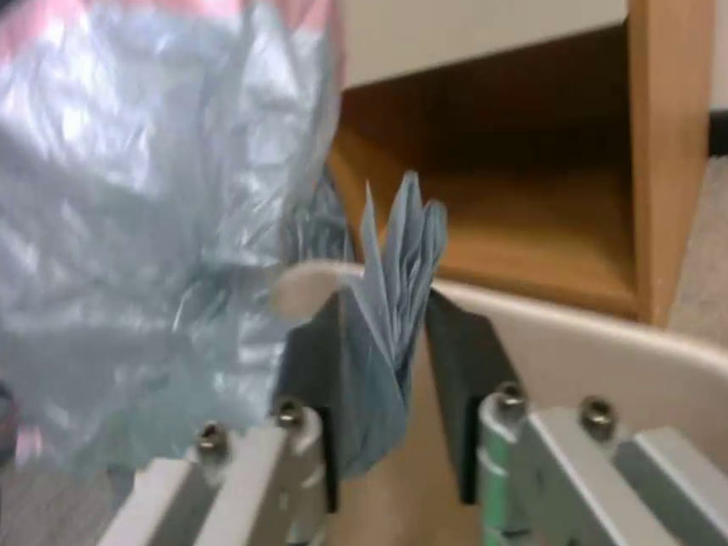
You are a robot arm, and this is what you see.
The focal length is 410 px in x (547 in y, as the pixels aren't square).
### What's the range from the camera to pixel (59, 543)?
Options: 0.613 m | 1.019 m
0.613 m

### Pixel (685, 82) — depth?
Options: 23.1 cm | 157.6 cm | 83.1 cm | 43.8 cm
43.8 cm

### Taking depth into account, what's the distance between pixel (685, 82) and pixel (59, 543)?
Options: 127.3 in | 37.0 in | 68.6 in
37.0 in

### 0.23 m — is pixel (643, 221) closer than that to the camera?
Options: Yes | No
No

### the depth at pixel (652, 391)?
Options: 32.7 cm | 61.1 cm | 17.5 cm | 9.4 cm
17.5 cm

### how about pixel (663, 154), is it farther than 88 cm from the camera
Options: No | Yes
No

